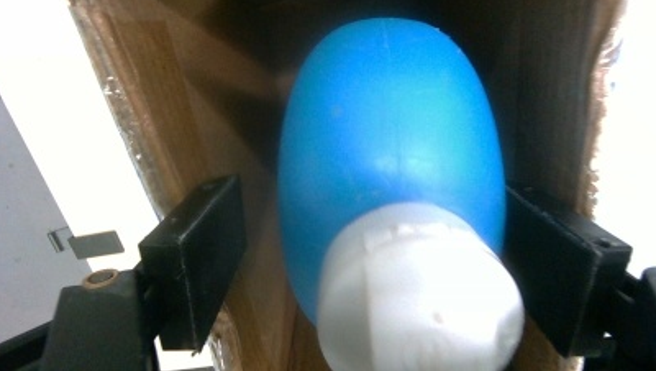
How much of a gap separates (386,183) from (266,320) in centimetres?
9.2

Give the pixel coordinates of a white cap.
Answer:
[394, 212]

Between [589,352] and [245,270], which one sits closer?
[589,352]

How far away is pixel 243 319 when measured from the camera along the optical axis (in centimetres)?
11.2

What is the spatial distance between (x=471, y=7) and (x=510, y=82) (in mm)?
46

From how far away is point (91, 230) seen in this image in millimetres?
301

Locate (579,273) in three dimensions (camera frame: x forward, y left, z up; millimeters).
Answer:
(63, -45, -16)

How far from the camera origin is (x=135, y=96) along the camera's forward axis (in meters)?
0.08

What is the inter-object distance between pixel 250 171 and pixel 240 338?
0.195 feet

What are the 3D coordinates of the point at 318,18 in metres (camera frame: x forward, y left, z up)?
(0.214, 0.005, 0.100)

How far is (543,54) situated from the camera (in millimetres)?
84

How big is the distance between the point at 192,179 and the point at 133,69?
0.086 feet

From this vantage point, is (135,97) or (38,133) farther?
(38,133)

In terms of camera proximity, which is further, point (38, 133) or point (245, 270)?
point (38, 133)

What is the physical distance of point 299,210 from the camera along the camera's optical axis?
69mm

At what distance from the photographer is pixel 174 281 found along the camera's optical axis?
0.07m

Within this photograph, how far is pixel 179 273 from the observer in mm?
64

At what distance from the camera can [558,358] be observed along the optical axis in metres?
0.08
